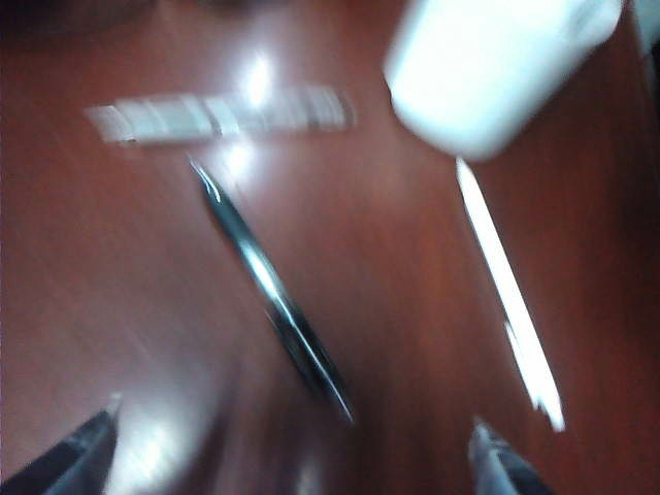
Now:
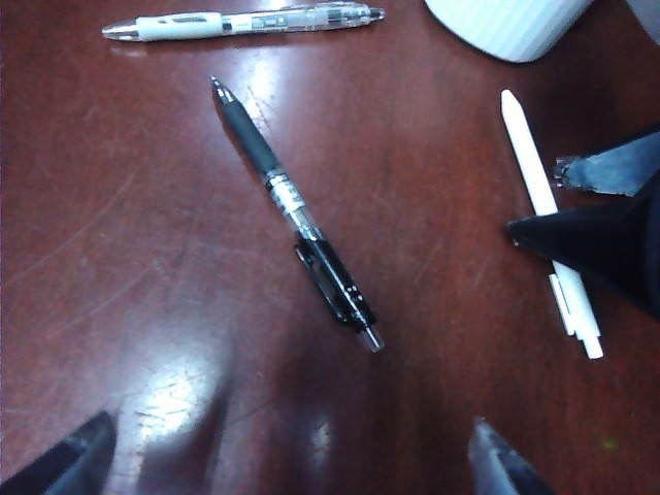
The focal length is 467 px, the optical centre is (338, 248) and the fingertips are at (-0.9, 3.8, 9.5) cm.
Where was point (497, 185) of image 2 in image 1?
[457, 249]
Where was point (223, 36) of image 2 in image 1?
[213, 140]
